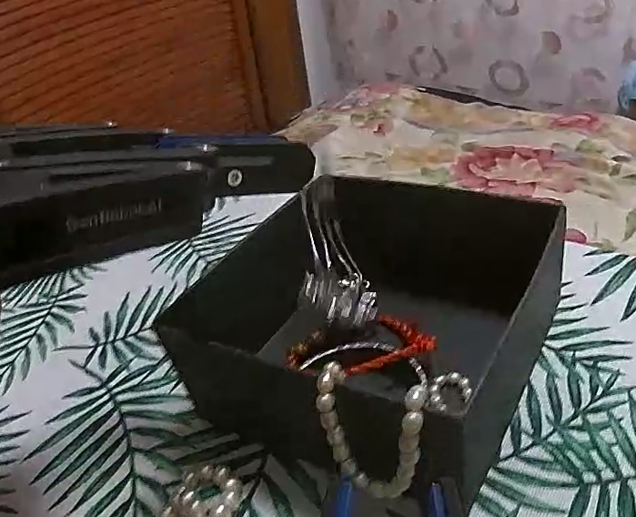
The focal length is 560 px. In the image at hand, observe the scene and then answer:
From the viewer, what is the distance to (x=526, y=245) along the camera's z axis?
0.786ft

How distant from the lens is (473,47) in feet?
6.534

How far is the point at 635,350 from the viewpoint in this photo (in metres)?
0.221

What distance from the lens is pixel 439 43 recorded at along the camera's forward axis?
6.763ft

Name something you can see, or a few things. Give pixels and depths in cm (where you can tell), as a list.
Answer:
- red cord [395, 341]
- black box [513, 328]: 17.4 cm

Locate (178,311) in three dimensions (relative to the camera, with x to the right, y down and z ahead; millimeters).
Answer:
(-56, 20, 221)

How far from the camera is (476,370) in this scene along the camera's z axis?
231mm

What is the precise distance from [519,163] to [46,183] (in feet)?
3.653

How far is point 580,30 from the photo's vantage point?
1.734m

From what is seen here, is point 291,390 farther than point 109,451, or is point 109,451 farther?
point 109,451

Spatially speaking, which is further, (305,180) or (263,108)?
(263,108)

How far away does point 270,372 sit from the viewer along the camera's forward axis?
0.181m

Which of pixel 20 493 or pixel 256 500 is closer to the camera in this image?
pixel 256 500

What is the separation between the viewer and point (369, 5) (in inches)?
84.09

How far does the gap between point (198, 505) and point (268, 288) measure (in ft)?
0.366

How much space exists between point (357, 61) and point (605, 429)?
2.306 m

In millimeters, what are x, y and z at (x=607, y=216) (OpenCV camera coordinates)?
(493, -88, 879)

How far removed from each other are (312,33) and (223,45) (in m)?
1.158
